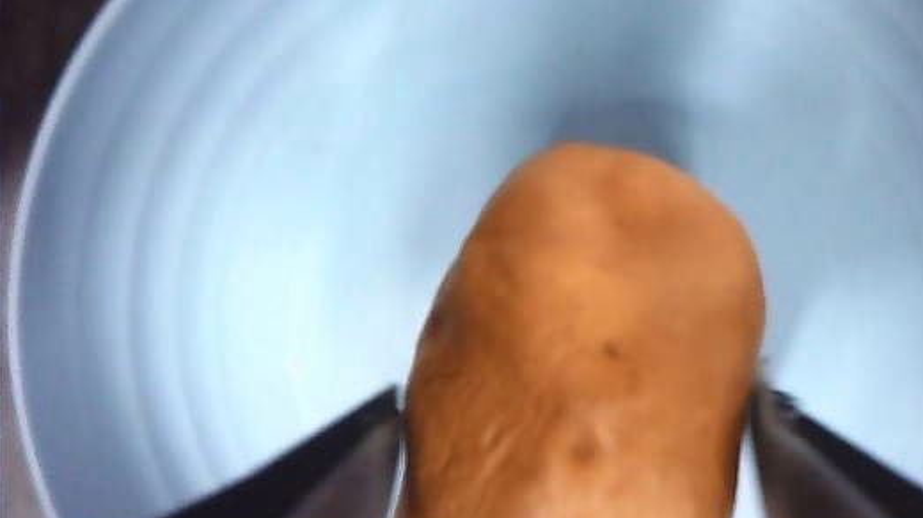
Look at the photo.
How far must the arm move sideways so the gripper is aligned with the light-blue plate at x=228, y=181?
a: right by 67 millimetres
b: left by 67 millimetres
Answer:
b
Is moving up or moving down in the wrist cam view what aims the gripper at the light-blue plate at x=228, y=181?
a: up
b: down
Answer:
a
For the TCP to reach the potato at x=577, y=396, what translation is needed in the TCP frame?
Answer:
Left by 0 millimetres, up by 18 millimetres, back by 26 millimetres
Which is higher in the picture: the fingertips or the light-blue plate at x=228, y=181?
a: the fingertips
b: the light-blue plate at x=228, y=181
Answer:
b
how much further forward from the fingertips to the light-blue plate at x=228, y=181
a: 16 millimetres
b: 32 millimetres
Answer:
b
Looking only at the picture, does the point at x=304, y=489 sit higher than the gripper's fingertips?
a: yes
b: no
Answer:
b
